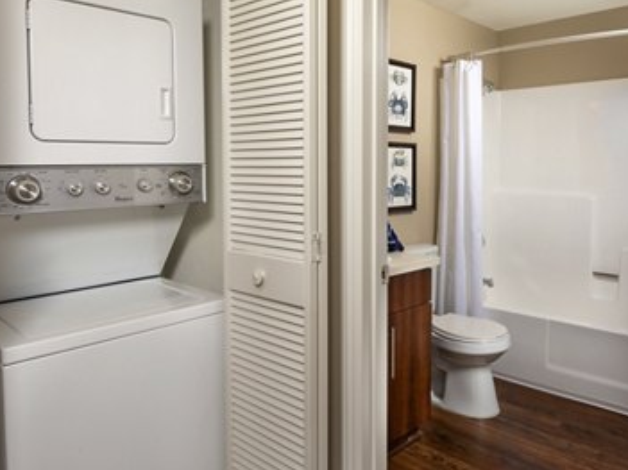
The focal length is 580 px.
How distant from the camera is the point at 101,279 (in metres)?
2.13

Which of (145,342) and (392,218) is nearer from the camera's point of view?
(145,342)

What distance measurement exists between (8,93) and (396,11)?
2.36 meters

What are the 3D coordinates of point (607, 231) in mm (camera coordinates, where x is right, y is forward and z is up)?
(1863, 3461, 26)

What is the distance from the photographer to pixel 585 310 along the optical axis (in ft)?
11.6

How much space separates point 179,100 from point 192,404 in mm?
964

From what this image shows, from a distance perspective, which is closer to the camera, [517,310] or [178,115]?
[178,115]

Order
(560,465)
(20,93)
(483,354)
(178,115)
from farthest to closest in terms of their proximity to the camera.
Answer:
1. (483,354)
2. (560,465)
3. (178,115)
4. (20,93)

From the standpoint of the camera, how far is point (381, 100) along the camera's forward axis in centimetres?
171

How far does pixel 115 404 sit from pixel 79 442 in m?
0.13

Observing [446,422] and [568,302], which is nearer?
[446,422]

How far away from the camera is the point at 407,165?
11.5ft

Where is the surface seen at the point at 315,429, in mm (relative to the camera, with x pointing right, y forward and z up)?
(9, 1668, -563)

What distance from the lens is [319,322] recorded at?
167 centimetres

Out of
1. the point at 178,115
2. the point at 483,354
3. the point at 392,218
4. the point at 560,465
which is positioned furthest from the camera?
the point at 392,218

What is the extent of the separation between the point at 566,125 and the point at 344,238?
2.60 meters

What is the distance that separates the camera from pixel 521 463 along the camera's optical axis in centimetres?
248

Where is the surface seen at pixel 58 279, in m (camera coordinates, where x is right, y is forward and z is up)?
(-0.81, 2.02, -0.15)

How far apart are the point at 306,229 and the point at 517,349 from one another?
236 centimetres

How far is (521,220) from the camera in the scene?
153 inches

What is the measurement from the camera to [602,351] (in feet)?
10.1

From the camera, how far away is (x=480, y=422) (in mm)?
2928

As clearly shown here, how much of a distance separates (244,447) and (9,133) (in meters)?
1.13
